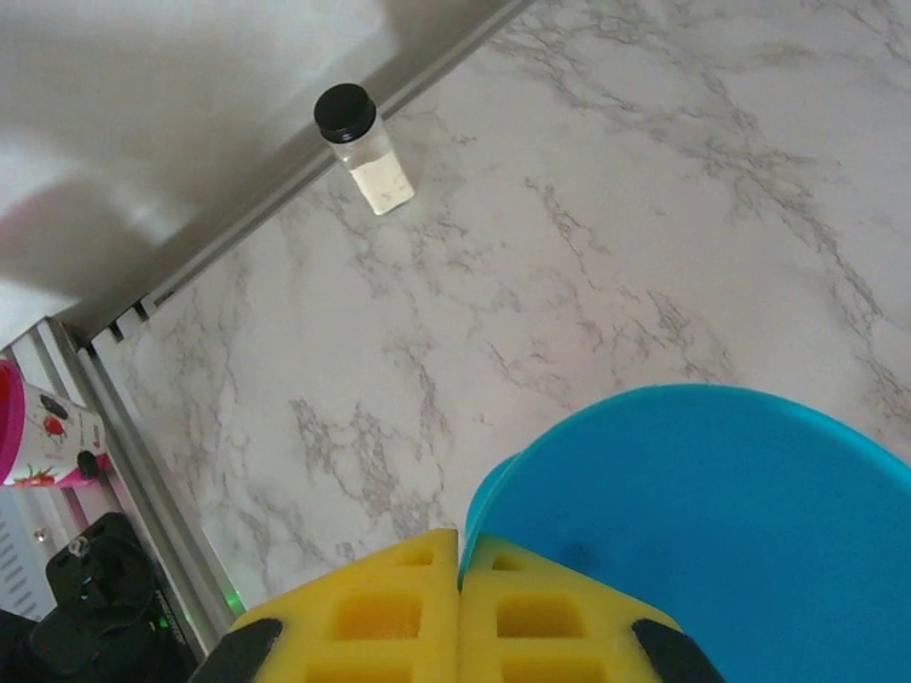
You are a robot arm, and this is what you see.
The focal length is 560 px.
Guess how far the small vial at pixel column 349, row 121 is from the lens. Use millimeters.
391 millimeters
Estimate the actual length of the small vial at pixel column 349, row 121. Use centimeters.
10.8 centimeters
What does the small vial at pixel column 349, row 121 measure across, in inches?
1.5 inches
